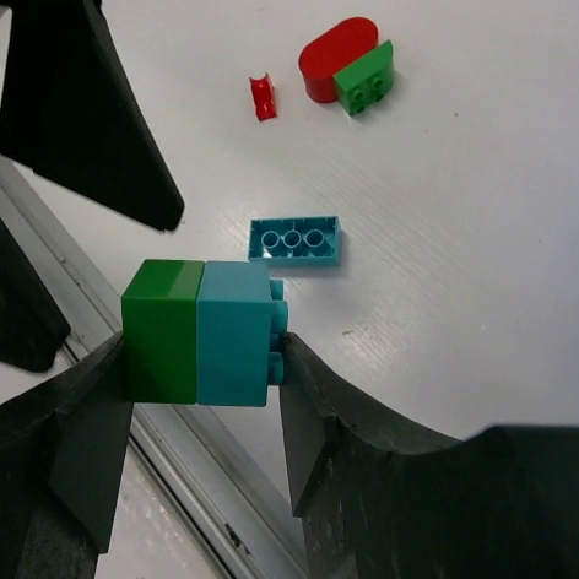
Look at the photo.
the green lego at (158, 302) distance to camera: 5 inches
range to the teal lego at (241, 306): 5 inches
